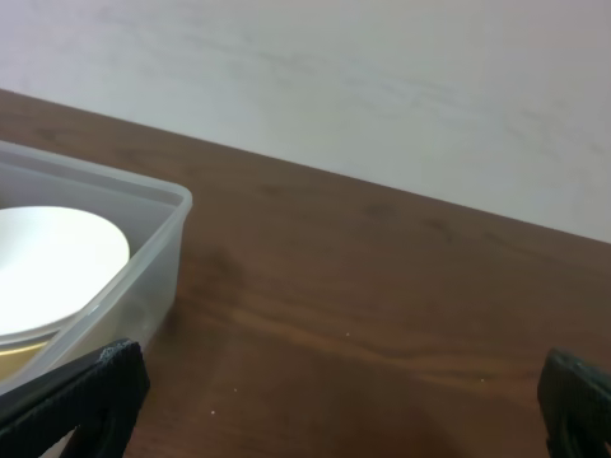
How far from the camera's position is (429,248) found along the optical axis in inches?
19.08

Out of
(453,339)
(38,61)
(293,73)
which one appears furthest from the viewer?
(38,61)

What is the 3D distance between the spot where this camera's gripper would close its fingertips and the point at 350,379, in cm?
22.7

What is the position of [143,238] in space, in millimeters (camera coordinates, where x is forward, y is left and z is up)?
(318, 120, -7)

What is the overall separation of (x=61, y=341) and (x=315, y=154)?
17.98 inches

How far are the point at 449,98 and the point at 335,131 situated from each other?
0.517 feet

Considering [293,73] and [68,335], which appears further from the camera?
[293,73]

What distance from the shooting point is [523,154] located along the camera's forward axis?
1.781 ft

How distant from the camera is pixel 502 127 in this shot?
1.740 feet

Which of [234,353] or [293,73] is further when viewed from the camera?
[293,73]

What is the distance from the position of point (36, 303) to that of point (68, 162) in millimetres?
99

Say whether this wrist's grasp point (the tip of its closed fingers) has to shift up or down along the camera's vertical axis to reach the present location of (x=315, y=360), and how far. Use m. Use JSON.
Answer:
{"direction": "down", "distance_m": 0.066}

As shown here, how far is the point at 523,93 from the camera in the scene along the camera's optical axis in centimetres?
50.5

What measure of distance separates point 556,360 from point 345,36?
1.646 feet

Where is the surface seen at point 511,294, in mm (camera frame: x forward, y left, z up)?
(434, -224, -71)

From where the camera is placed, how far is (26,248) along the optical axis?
29.3 centimetres

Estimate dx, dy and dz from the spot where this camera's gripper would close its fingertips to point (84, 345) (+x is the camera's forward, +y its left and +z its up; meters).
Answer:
(0.102, 0.108, -0.019)

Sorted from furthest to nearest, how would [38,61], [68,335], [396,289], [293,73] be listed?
[38,61] > [293,73] > [396,289] > [68,335]

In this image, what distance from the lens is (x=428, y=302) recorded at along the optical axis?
39.9 cm

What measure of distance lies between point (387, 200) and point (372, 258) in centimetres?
15.5

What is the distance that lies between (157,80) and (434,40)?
38.0 cm

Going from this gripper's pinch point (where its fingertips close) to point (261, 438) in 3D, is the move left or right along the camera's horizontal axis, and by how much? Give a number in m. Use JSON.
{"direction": "left", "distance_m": 0.034}

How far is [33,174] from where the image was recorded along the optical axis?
0.311 metres

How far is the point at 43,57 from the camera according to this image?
61.7 cm

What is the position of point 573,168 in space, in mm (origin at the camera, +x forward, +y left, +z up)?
(541, -371, 84)

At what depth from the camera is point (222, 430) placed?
0.259m

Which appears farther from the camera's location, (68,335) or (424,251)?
(424,251)
